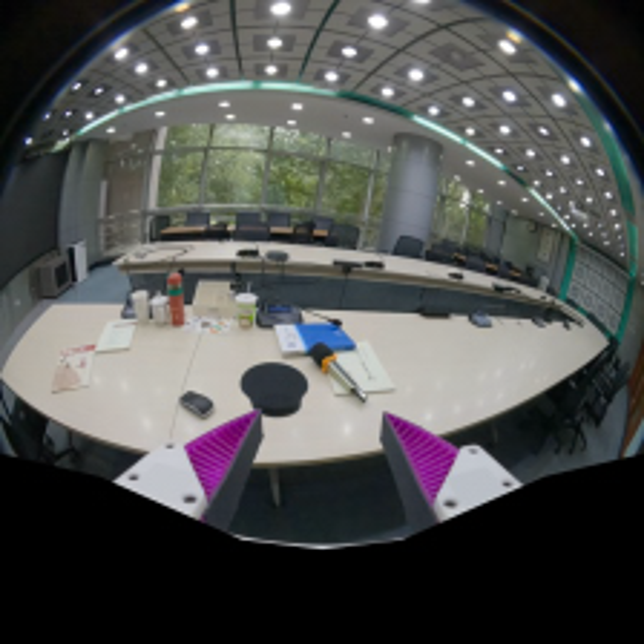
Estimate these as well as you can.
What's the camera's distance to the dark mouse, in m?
0.59m
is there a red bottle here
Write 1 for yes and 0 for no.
1
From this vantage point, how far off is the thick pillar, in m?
3.81m
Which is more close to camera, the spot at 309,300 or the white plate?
White plate not visible
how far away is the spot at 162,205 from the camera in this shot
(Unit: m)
4.41m
